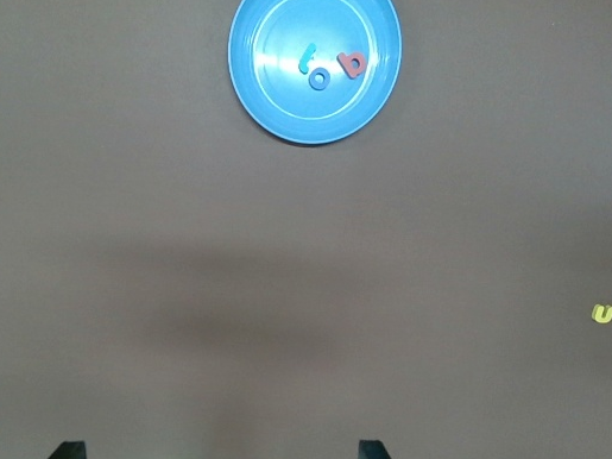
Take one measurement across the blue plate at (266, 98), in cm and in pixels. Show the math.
True size ≈ 19.6 cm
Opposite edges: (228, 65), (401, 65)
Apparent size = 401 − 228 = 173 px
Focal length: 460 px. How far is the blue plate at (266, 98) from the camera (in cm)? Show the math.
Distance from the camera = focal length × true size ÷ apparent size = 460 × 19.6 ÷ 173 = 52.1 cm
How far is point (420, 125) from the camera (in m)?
0.56
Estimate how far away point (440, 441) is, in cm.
68.6
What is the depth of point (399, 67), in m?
0.52
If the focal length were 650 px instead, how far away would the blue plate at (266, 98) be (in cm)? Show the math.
Distance from the camera = focal length × true size ÷ apparent size = 650 × 19.6 ÷ 173 = 73.6 cm
